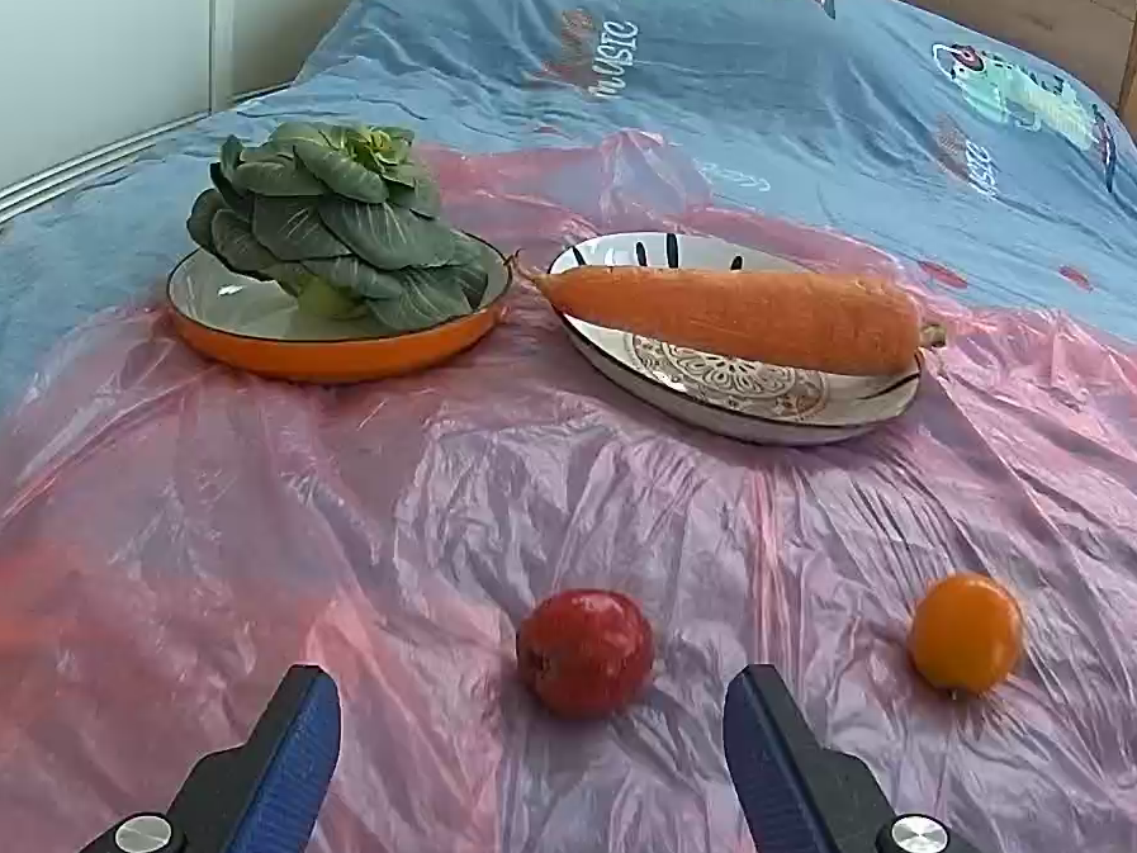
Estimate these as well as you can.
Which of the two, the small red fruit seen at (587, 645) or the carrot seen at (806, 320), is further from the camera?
the carrot
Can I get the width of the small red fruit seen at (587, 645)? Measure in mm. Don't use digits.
thirty-five millimetres
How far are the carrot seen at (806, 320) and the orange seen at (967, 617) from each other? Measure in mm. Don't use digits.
one hundred seventy millimetres
